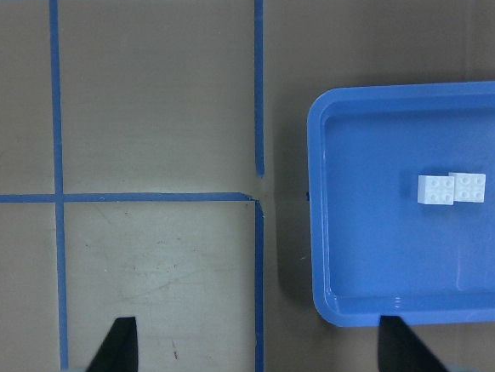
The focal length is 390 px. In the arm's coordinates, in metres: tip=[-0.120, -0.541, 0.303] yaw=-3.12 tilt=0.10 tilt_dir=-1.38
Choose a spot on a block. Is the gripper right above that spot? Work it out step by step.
Block: pixel (435, 189)
Going straight down, the gripper lands at: (246, 222)
Gap right in the picture: about 0.213 m
Gap up in the picture: about 0.035 m
Picture right, in the arm's axes = (cos(yaw), sin(yaw)) = (cos(-3.12), sin(-3.12)) = (-1.000, -0.022)
Picture up, in the arm's axes = (-sin(yaw), cos(yaw)) = (0.022, -1.000)
Move = gap right * picture right + gap up * picture up = 0.213 * (-1.000, -0.022) + 0.035 * (0.022, -1.000) = (-0.212, -0.040) m
Target = tip + move = (-0.120, -0.541) + (-0.212, -0.040) = (-0.332, -0.581) m
Distance to move = sqrt((-0.212)^2 + (-0.040)^2) = 0.216 m
Lined up (within 0.02 m)? 0.216 >= 0.02, so no
